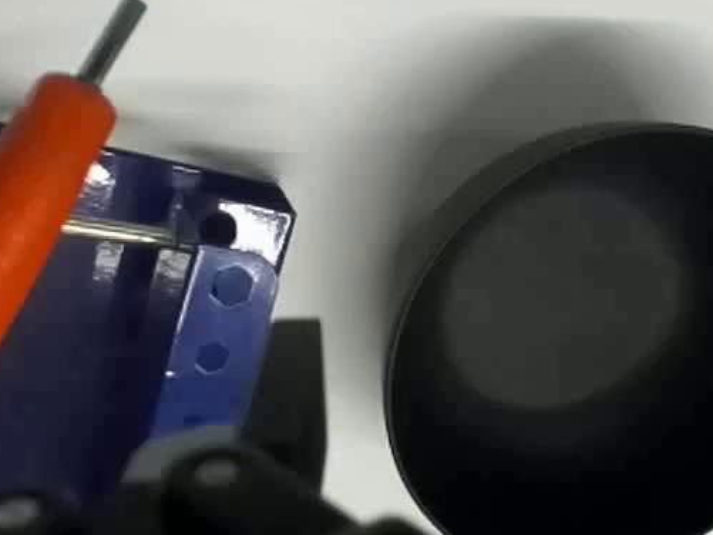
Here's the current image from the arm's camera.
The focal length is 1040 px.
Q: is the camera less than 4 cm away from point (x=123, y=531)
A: no
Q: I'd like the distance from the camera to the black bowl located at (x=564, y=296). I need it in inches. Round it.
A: 14 in
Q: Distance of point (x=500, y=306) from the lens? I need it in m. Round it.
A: 0.34 m
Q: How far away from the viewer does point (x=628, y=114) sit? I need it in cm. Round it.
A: 33 cm
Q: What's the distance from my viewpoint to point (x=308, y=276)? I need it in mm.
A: 327 mm
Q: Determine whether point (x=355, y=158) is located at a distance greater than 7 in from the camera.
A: yes
